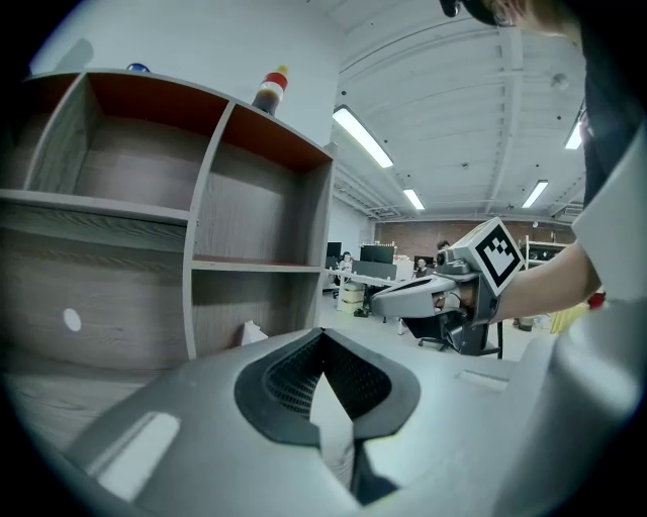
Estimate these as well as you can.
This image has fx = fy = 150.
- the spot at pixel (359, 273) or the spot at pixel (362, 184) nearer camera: the spot at pixel (359, 273)
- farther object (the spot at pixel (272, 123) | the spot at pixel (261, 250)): the spot at pixel (261, 250)
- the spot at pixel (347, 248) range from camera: 446 cm
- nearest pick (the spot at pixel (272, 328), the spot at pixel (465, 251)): the spot at pixel (465, 251)
